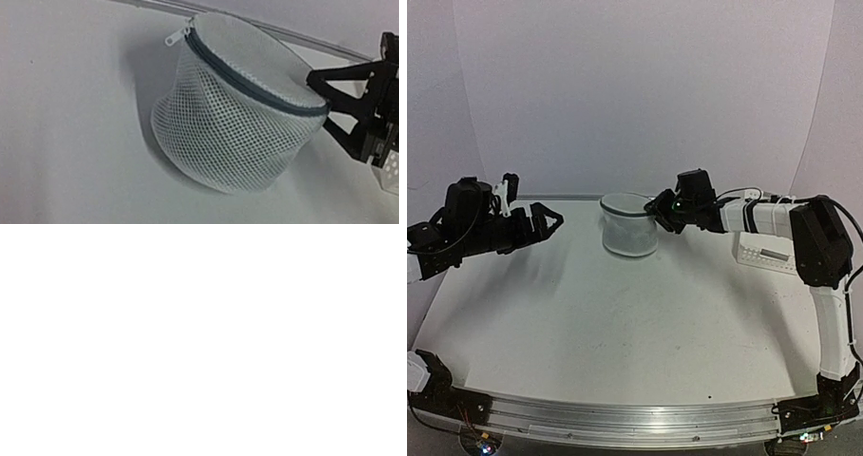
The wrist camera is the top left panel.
**need width of the bag at pixel <233, 112>
[metres] Just the number.**
0.151

**Camera-to-bag at pixel <233, 112> range? [metres] Just the number.**
0.339

